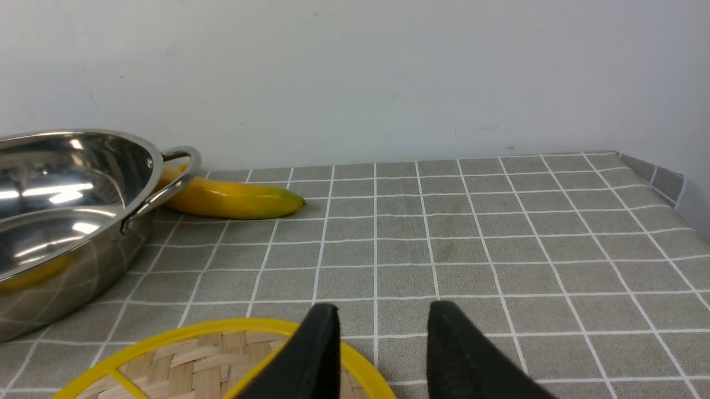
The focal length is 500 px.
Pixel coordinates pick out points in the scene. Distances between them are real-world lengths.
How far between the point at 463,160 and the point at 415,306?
0.26 m

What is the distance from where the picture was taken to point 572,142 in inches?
22.76

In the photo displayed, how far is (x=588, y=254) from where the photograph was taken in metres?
0.42

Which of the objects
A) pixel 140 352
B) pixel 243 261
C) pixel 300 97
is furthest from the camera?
pixel 300 97

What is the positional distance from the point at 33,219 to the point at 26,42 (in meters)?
0.18

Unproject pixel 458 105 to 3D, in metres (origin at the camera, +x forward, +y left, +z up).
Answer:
(0.553, -0.102, 0.114)

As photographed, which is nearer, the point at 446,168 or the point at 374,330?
the point at 374,330

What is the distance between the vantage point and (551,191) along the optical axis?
51.2cm

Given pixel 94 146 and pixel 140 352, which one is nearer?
pixel 140 352

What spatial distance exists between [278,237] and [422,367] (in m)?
0.20

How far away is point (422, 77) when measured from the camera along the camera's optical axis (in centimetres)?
53.6

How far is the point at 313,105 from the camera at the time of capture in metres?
0.55

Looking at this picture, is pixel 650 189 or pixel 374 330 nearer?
pixel 374 330

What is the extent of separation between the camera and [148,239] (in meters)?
0.47

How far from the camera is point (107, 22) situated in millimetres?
507

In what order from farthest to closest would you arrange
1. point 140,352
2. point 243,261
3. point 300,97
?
point 300,97 > point 243,261 > point 140,352

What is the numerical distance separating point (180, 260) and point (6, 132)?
31.7cm

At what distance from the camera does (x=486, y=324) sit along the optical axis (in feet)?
1.16

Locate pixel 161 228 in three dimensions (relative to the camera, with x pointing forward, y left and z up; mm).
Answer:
(483, 195, -19)

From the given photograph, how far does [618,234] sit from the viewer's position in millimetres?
441

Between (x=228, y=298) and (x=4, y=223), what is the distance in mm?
264

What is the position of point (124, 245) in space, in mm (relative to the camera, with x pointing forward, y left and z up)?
(398, 190, -29)

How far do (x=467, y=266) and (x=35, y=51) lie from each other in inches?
19.28
